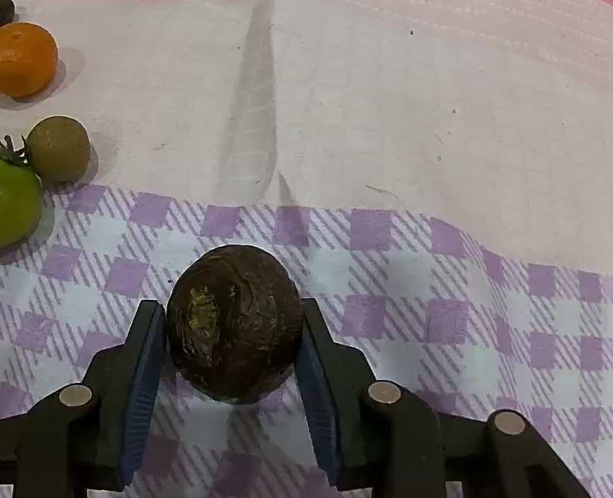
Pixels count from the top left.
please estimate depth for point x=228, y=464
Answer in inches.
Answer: 4.3 inches.
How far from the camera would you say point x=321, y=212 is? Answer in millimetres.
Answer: 133 millimetres.
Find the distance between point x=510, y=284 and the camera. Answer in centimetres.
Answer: 14.4 centimetres.
